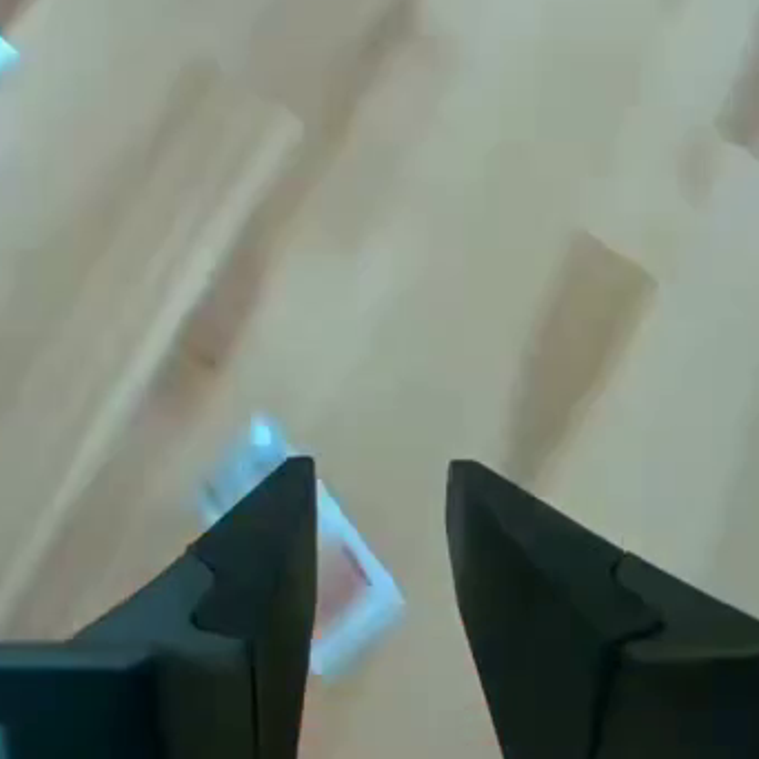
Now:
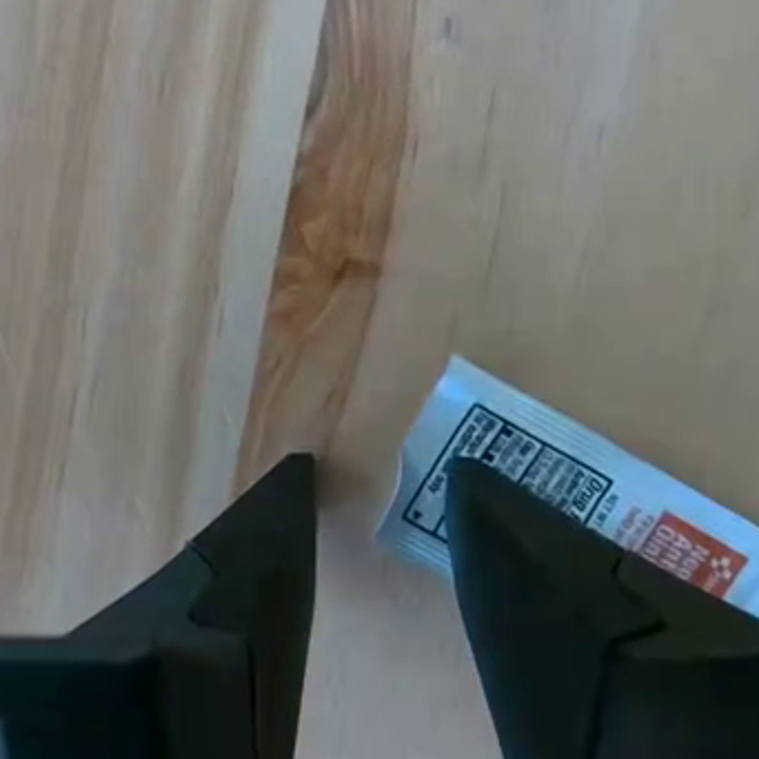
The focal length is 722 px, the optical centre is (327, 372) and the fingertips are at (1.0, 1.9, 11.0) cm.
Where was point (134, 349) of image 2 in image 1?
[76, 372]
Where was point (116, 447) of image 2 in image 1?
[43, 420]
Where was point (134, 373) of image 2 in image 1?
[70, 385]
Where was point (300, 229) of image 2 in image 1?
[185, 336]
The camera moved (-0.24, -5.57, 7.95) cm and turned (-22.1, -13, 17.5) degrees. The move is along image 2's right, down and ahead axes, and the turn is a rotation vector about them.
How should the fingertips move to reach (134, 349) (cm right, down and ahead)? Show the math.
Same point in image 1: (76, 372)
Lens distortion: small
With the camera's turn undone = (76, 372) rotated by (22.1, 13, -17.5) degrees = (208, 144)
Shift in y = 144 - 349 = -205 px
Pixels from centre = 144 - 372 = -228 px
Depth = (focal length × move down - pixels from centre × move ahead) / shift = (722 × (-5.57) - (-228) × 7.95) / (-205) = (-4021.54 - (-1812.6)) / (-205) = -2208.94 / (-205) = 10.8 cm
Right of the camera = (x - centre x) × depth / focal length = (134 - 327) × 10.8 / 722 = -2.9 cm
Down from the camera = (y - centre y) × depth / focal length = (349 - 372) × 10.8 / 722 = -0.3 cm
From the fingertips = (right, down, depth) - fingertips = (-2.9, -0.3, 10.8) - (1.0, 1.9, 11.0) = (-3.9, -2.2, -0.2) cm
Between the fingers? no
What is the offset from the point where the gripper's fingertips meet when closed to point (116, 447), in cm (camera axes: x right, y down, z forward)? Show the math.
Same point in image 1: (43, 420)
Lens distortion: small
With the camera's turn undone = (43, 420) rotated by (22.1, 13, -17.5) degrees = (198, 201)
Shift in y = 201 - 447 = -246 px
Pixels from centre = 201 - 372 = -171 px
Depth = (focal length × move down - pixels from centre × move ahead) / shift = (722 × (-5.57) - (-171) × 7.95) / (-246) = (-4021.54 - (-1359.45)) / (-246) = -2662.09 / (-246) = 10.8 cm
Right of the camera = (x - centre x) × depth / focal length = (116 - 327) × 10.8 / 722 = -3.2 cm
Down from the camera = (y - centre y) × depth / focal length = (447 - 372) × 10.8 / 722 = 1.1 cm
From the fingertips = (right, down, depth) - fingertips = (-3.2, 1.1, 10.8) - (1.0, 1.9, 11.0) = (-4.2, -0.8, -0.2) cm
Between the fingers? maybe
